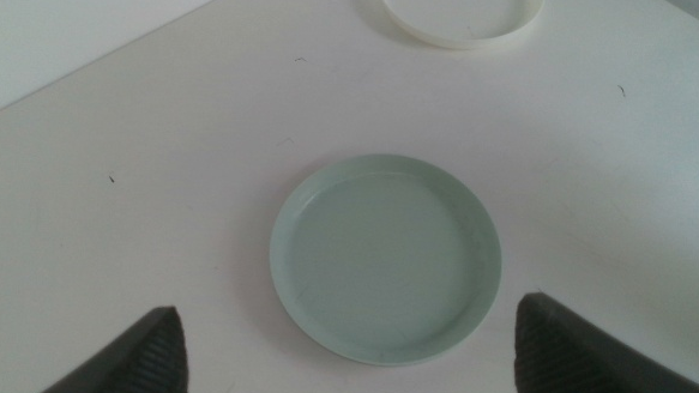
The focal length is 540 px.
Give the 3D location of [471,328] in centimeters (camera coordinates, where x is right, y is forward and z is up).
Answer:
(9.4, 41.9, -10.2)

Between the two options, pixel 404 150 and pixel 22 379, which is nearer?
pixel 22 379

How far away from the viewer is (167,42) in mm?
615

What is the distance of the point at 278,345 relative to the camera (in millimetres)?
427

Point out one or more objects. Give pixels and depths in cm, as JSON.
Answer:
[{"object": "green bowl", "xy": [386, 258], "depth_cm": 46.7}]

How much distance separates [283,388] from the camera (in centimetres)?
40.8

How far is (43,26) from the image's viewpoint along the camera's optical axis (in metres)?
0.51

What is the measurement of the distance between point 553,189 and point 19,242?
484mm

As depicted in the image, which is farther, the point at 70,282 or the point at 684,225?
the point at 684,225

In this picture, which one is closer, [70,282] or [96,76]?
[70,282]

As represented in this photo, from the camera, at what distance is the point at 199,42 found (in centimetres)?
62.0

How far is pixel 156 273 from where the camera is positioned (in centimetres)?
46.0

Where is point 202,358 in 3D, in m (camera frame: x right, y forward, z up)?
(-0.115, 0.420, -0.127)

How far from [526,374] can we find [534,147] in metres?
0.46

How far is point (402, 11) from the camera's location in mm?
661

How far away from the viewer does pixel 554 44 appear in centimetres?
63.1

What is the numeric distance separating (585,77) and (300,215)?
351 millimetres

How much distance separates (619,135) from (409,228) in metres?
0.24
